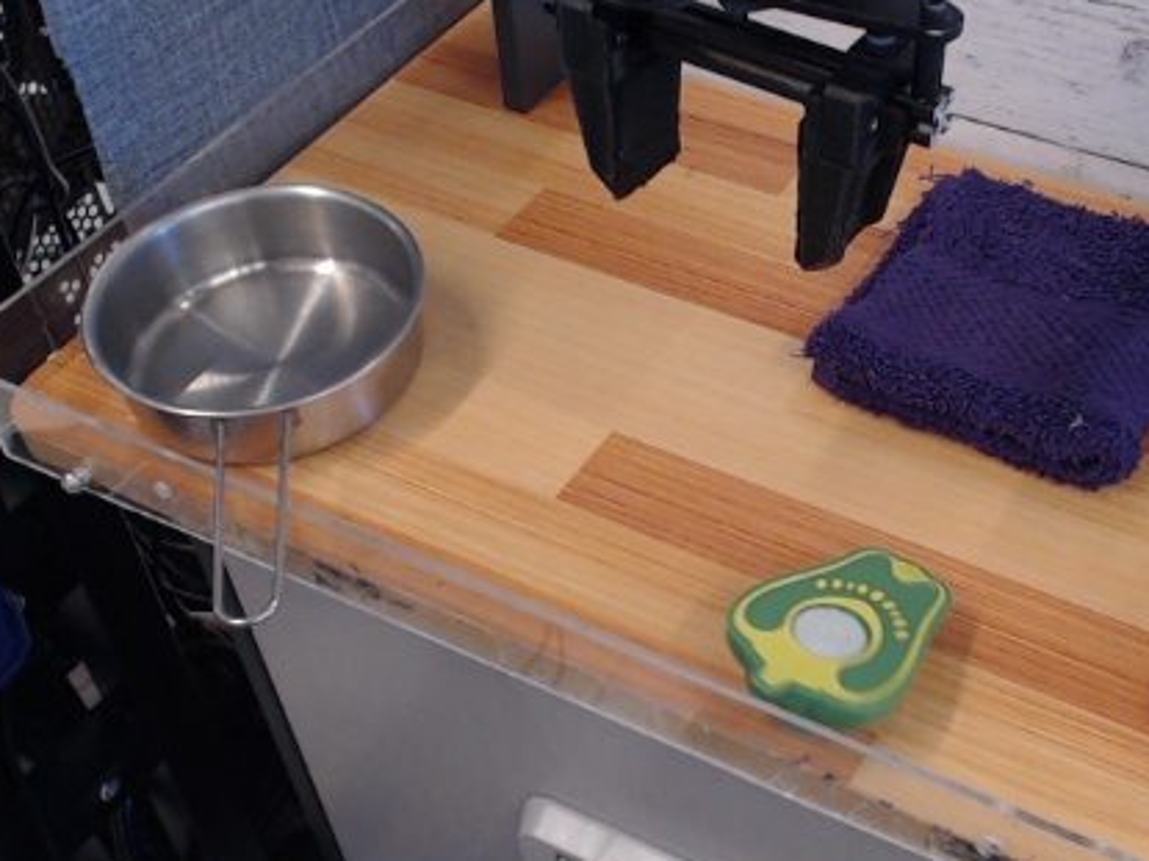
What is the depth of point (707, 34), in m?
0.369
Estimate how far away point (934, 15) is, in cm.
34.1
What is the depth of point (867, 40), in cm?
35.4
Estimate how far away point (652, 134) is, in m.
0.405
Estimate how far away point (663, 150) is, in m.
0.413
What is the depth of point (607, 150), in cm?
39.4
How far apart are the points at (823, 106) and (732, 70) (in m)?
0.031
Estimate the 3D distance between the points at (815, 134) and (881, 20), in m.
0.029
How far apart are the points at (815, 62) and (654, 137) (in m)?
0.061
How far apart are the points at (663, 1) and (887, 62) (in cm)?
6.0
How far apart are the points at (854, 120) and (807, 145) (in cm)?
1.5
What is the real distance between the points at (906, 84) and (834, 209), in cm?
3.1
